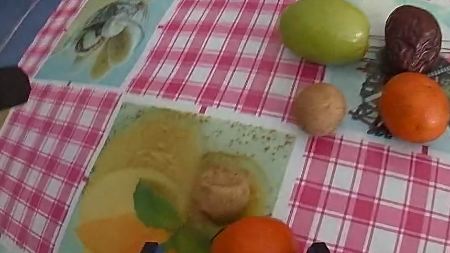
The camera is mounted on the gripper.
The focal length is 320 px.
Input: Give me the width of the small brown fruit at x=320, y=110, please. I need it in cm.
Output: I'd put it at 2.5 centimetres.
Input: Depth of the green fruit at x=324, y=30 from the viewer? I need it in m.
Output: Roughly 0.148 metres.
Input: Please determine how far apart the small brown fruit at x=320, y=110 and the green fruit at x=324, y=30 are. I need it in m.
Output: Close to 0.044 metres.
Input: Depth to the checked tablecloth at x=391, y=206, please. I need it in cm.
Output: 13.6 centimetres from the camera.
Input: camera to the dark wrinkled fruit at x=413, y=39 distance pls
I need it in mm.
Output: The depth is 139 millimetres.
